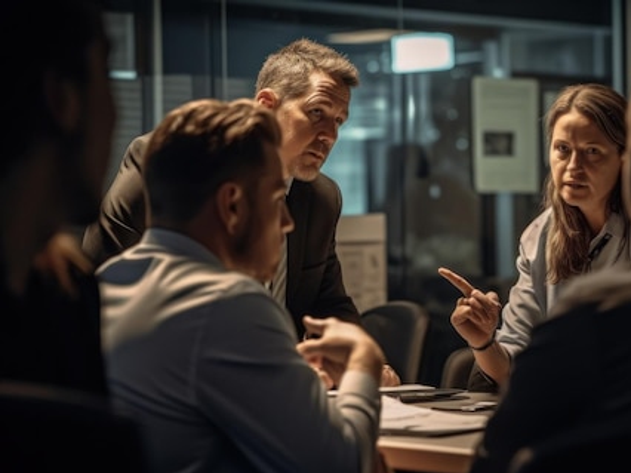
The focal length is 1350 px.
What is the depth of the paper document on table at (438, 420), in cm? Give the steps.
Endpoints: (381, 408), (484, 427)
Physical size ≈ 22.3 cm
Size in pixels = sqrt((484 - 381)^2 + (427 - 408)^2) = 105 px
Distance = focal length * physical size / size in pixels = 1350 * 22.3 / 105 = 286.7 cm
